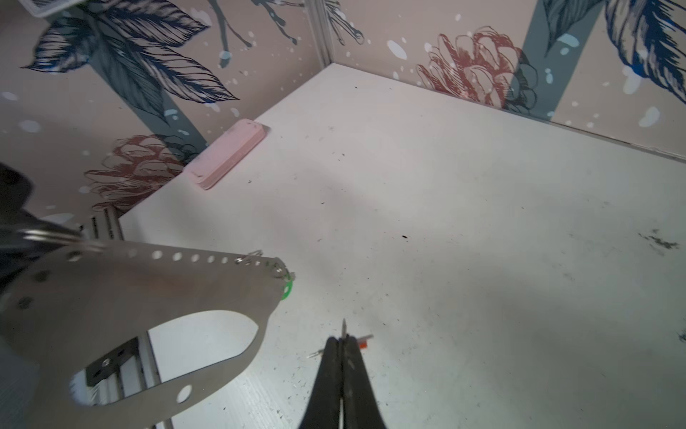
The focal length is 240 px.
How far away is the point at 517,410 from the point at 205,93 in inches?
32.17

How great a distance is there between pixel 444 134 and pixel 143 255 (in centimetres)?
49.5

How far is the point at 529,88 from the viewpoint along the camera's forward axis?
0.454 metres

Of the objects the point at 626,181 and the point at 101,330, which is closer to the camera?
the point at 101,330

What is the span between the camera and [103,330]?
0.100 m

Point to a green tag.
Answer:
(287, 290)

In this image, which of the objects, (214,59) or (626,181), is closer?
(626,181)

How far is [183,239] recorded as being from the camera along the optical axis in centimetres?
47.9

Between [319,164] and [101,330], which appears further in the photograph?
[319,164]

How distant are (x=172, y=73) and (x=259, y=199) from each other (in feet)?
1.237

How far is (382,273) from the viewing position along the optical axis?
1.140 ft

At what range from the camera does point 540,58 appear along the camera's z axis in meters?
0.419

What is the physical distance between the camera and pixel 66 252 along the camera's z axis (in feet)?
0.293

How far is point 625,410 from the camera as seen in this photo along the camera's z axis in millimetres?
222

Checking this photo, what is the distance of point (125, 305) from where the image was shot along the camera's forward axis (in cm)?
10.5

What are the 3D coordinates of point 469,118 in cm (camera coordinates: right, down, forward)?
(25.5, -17.4, 48.4)

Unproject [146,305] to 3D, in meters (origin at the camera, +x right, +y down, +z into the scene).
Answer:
(-0.091, 0.041, 0.111)

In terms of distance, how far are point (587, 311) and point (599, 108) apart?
332mm
